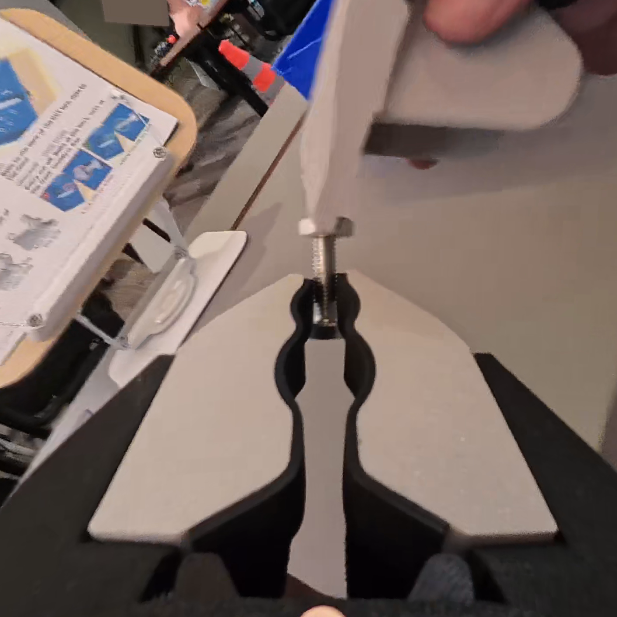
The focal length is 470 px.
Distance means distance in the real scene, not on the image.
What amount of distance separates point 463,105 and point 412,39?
19 mm

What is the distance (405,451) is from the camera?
0.074m

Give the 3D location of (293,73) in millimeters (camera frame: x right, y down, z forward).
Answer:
(-13, -227, 462)

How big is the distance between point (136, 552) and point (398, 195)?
352 millimetres

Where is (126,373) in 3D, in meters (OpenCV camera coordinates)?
(-0.213, 0.079, 0.569)

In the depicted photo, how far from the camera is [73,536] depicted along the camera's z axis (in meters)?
0.064

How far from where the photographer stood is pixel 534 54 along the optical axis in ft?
0.352

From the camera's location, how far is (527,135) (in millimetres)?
310

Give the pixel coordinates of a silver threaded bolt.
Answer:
(321, 267)

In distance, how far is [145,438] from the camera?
0.078 meters

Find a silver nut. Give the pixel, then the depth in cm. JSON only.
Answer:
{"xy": [325, 226], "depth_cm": 12.8}

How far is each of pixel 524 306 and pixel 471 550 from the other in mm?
202

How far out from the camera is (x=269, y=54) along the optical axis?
4.542 m

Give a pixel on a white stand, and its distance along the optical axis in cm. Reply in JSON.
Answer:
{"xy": [188, 285], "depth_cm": 57.3}

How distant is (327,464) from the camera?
273 millimetres

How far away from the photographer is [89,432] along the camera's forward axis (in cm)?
7.9
